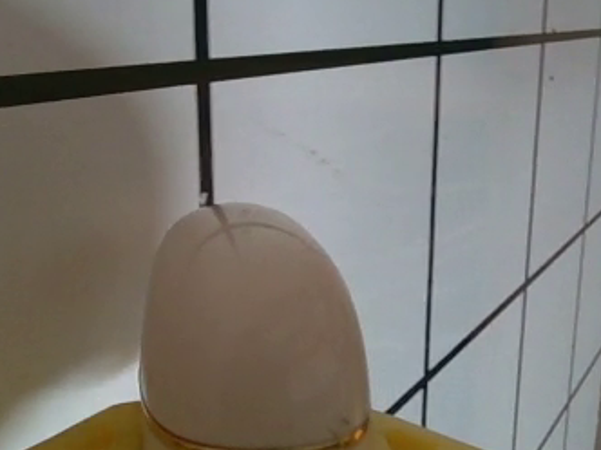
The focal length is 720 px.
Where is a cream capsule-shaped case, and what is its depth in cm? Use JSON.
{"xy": [254, 371], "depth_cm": 6.2}
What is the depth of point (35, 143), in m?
0.097
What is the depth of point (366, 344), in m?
0.185
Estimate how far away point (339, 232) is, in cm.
16.6
